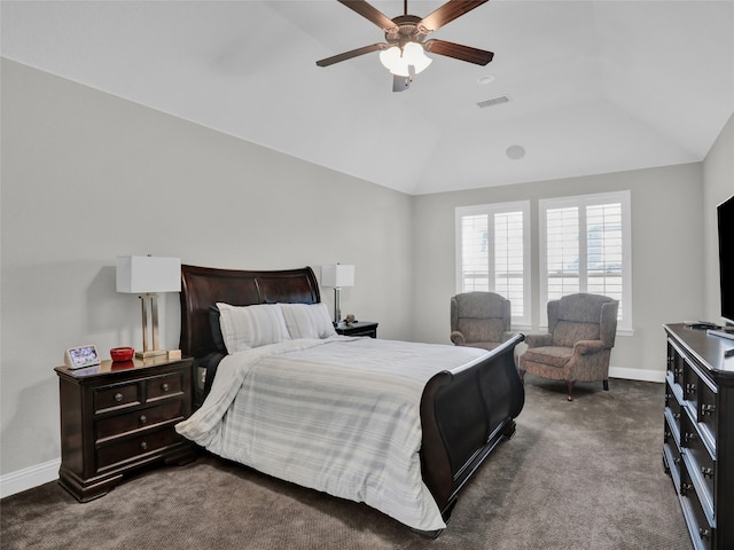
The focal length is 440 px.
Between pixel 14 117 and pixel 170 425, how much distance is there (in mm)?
2303

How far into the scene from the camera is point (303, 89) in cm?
425

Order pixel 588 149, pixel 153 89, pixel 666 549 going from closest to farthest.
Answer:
pixel 666 549
pixel 153 89
pixel 588 149

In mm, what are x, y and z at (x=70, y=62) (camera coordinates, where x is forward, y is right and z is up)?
(3002, -2040, 1464)

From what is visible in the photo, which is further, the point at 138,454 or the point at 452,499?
the point at 138,454

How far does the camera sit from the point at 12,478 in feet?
9.13

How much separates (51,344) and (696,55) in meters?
4.97

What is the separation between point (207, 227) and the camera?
405cm

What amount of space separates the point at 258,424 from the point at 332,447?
629mm

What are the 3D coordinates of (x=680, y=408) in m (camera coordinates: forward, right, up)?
(2.55, 1.83, -0.78)

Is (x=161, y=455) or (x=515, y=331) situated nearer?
(x=161, y=455)

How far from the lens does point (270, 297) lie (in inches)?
174

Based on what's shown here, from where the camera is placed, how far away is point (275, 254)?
4.79 metres

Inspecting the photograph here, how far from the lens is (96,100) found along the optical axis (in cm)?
325

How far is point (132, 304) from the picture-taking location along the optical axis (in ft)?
11.4

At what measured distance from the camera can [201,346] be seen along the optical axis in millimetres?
3752

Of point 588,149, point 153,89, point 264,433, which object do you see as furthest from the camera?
point 588,149

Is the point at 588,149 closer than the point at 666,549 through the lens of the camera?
No

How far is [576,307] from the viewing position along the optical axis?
5.55 m

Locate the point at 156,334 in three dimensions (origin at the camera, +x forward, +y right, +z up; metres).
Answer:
(3.30, -1.59, -0.45)

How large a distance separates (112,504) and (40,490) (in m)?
0.61

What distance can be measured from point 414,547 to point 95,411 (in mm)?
2080

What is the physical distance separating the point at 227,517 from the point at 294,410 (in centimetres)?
68
